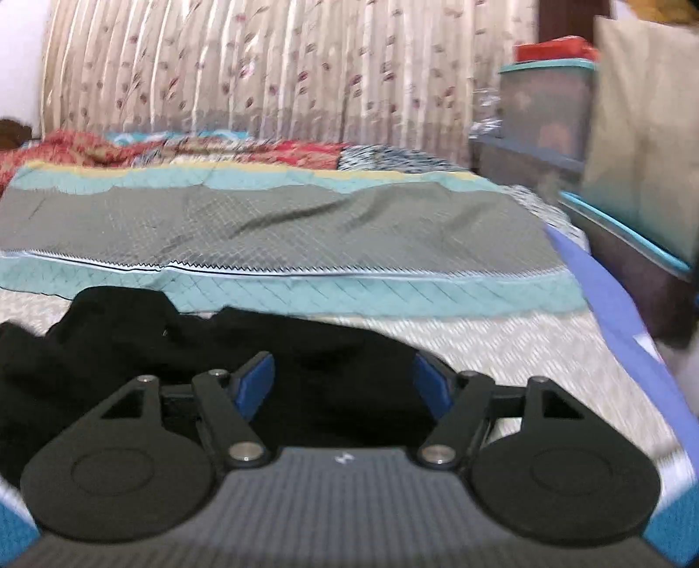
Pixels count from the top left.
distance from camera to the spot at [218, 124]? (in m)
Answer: Approx. 1.043 m
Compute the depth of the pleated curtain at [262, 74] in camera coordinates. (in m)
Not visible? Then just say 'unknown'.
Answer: Approx. 0.976 m
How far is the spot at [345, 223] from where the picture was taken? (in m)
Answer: Approx. 0.501 m
